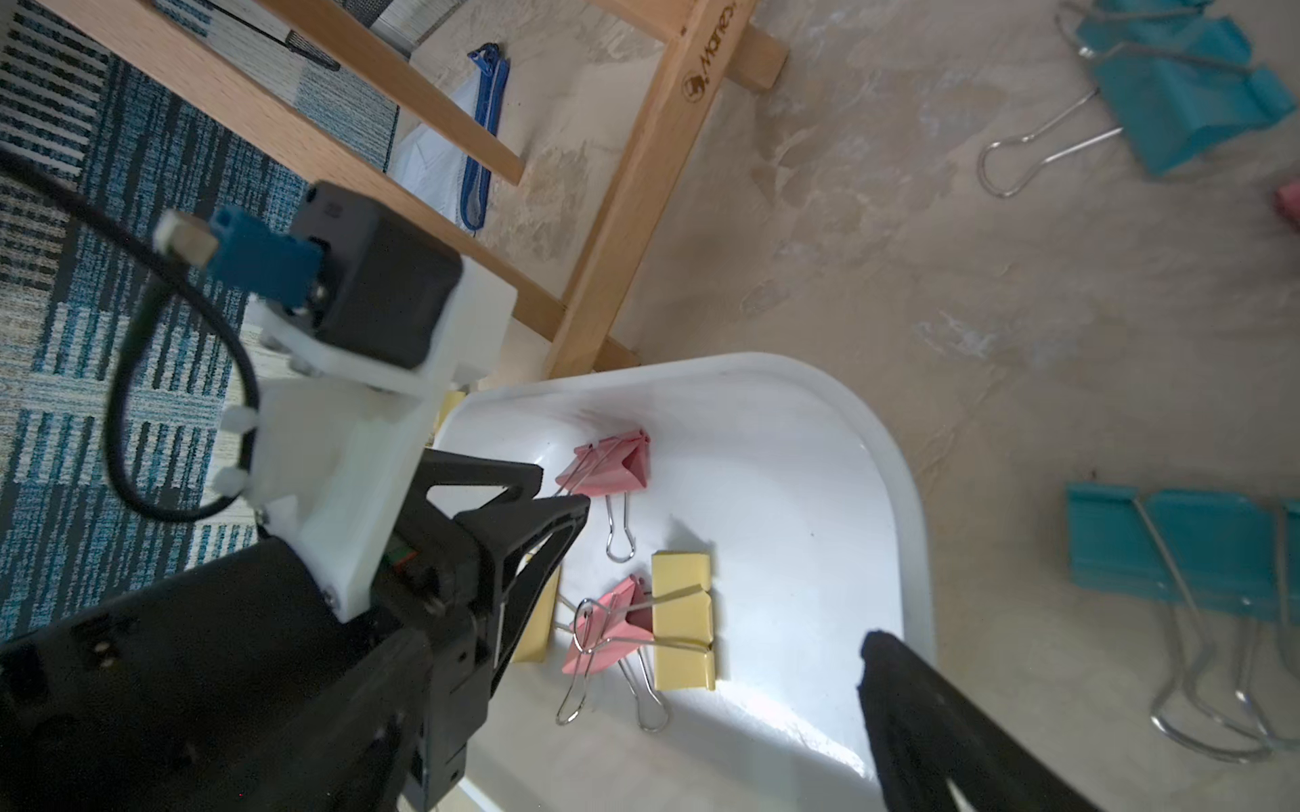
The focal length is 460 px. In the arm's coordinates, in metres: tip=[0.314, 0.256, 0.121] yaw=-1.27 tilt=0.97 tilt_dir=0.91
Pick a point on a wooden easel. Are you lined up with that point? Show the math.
Wooden easel: at (715, 46)
Spot straight below the gripper: (825, 609)
Gap right in the picture ~ -0.001 m
Gap up in the picture ~ 0.202 m
Picture right, in the arm's axes = (cos(yaw), sin(yaw)) = (cos(-1.27), sin(-1.27)) = (0.296, -0.955)
Picture up, in the arm's axes = (-sin(yaw), cos(yaw)) = (0.955, 0.296)
Move = gap right * picture right + gap up * picture up = -0.001 * (0.296, -0.955) + 0.202 * (0.955, 0.296) = (0.193, 0.061) m
Goal = tip + move = (0.314, 0.256) + (0.193, 0.061) = (0.507, 0.317) m
Length of the move = sqrt(0.193**2 + 0.061**2) = 0.202 m
Lined up (within 0.02 m)? 0.202 >= 0.02, so no
